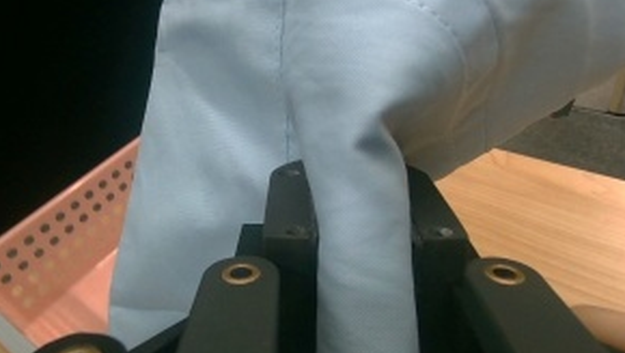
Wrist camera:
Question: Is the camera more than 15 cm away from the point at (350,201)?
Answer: No

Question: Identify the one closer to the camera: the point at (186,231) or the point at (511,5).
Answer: The point at (511,5)

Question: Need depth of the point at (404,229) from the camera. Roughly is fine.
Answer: 8 cm

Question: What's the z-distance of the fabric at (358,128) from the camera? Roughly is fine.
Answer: 8 cm

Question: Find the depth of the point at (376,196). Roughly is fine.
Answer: 8 cm

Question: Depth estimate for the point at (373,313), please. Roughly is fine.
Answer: 7 cm

